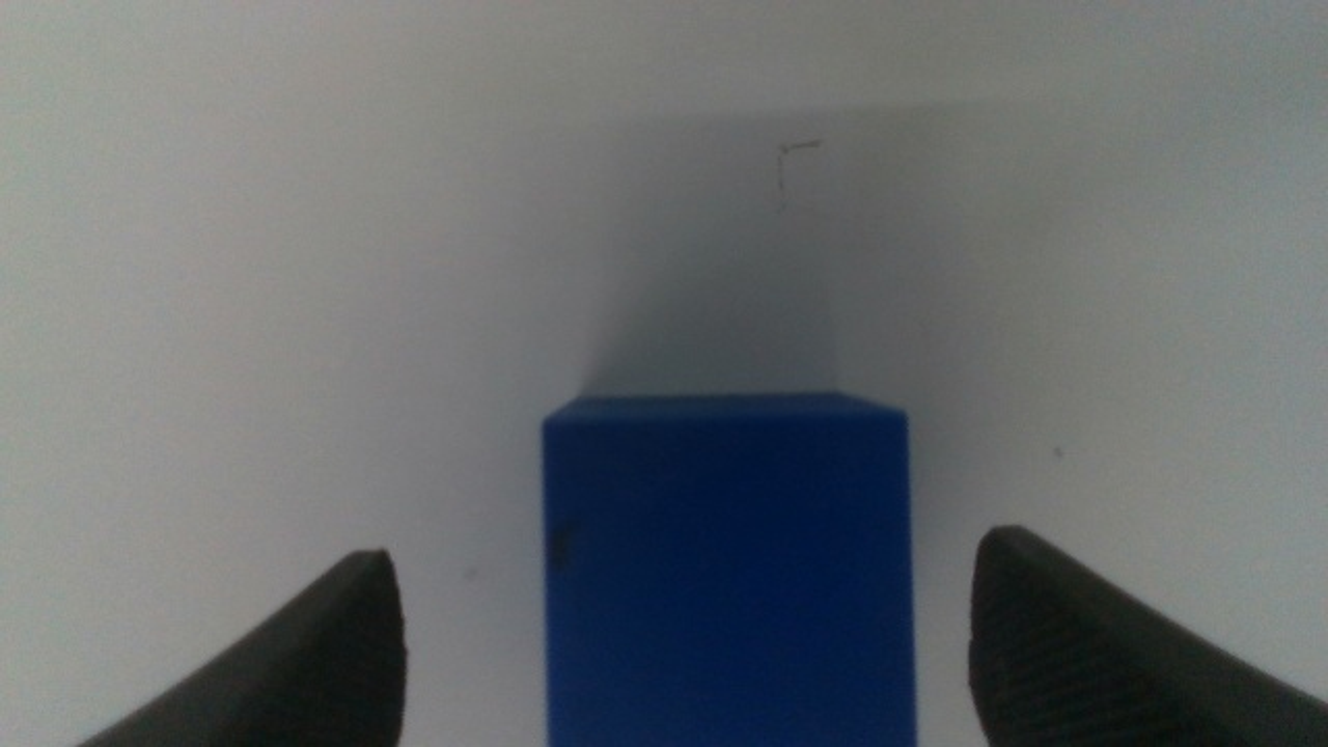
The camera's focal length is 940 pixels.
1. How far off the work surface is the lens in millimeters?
The camera is 183 mm above the work surface.
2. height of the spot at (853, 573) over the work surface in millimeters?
Relative to the work surface, the height of the spot at (853, 573) is 47 mm.
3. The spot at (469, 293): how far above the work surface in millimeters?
The spot at (469, 293) is 0 mm above the work surface.
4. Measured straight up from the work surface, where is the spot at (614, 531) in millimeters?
Measured up from the work surface, the spot at (614, 531) is at 47 mm.
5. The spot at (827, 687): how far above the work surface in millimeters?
Measured up from the work surface, the spot at (827, 687) is at 47 mm.
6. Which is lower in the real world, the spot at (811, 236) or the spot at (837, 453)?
Of the spot at (811, 236) and the spot at (837, 453), the spot at (811, 236) is lower.
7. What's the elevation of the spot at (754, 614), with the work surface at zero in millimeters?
Measured up from the work surface, the spot at (754, 614) is at 47 mm.
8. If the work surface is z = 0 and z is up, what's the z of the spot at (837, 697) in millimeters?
The spot at (837, 697) is 47 mm above the work surface.
